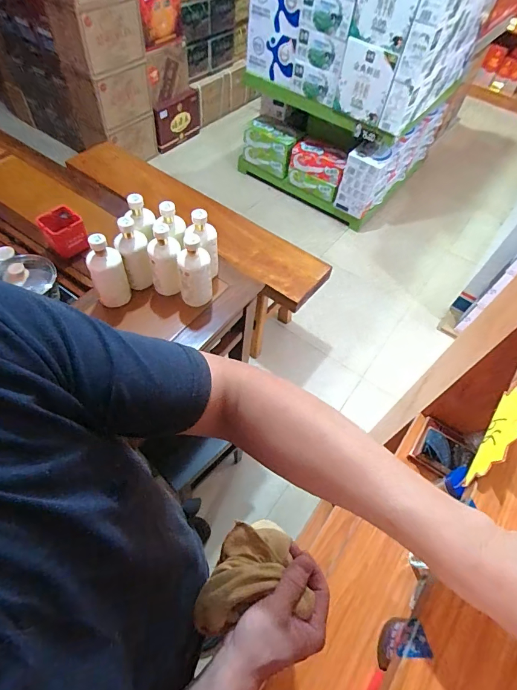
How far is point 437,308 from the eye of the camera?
7.282ft

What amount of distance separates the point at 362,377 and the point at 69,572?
1.757 m

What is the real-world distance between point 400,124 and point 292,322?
1179 mm

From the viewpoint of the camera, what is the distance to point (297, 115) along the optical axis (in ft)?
8.080

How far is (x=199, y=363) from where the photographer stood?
0.319 m

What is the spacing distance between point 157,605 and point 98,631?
3.80 inches

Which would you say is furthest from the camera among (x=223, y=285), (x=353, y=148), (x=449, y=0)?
(x=353, y=148)

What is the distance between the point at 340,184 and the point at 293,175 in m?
0.366

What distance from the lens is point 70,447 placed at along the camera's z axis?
236mm

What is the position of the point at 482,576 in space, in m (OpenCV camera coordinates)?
(0.135, 0.140, 0.225)

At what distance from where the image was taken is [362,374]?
187.3 cm

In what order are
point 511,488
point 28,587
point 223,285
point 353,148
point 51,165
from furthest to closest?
point 353,148 > point 51,165 > point 223,285 > point 511,488 > point 28,587

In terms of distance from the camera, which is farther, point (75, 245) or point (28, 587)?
point (75, 245)

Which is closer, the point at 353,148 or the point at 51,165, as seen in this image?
the point at 51,165

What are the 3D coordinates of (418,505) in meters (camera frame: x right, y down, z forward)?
(0.110, 0.110, 0.256)

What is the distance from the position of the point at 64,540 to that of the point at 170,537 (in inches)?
6.97

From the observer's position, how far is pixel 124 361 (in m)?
0.273

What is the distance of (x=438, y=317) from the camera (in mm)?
2197

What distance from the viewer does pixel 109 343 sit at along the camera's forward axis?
0.885 ft

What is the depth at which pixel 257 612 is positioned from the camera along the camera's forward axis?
1.163ft

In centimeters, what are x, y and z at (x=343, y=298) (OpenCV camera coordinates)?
(48.8, -26.2, 217.0)

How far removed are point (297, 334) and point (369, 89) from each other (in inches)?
51.34

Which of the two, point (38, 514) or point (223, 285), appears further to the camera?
point (223, 285)
